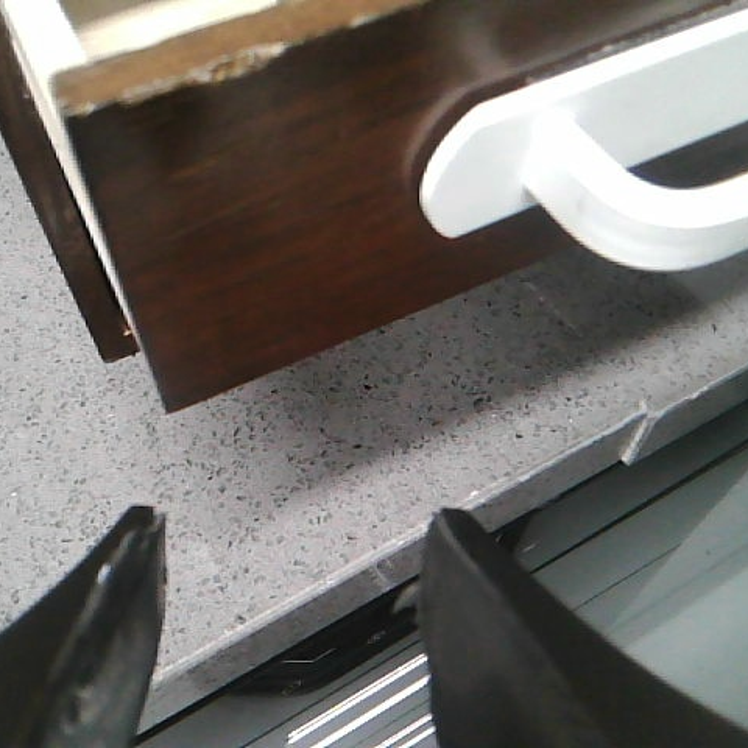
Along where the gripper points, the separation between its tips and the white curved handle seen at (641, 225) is 1.1 inches.
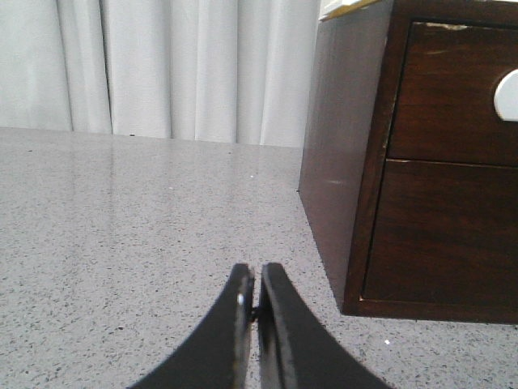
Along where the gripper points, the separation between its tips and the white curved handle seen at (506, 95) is 5.5 inches.
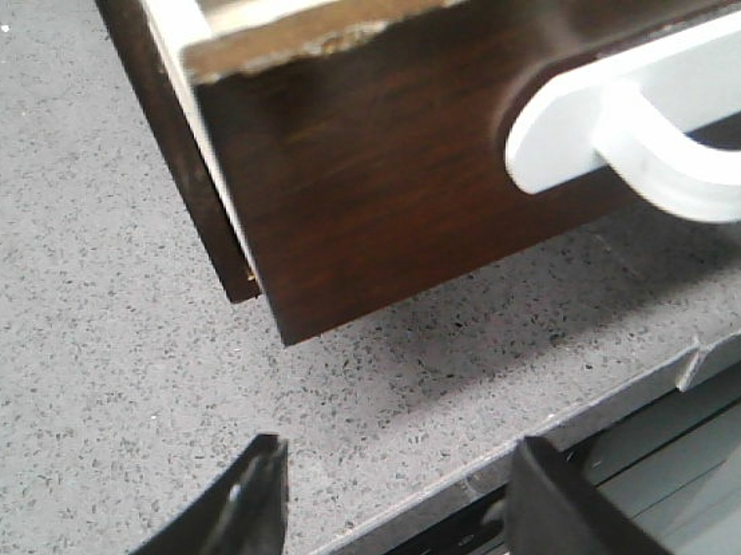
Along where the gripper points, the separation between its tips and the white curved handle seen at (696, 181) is 1.0 inches.
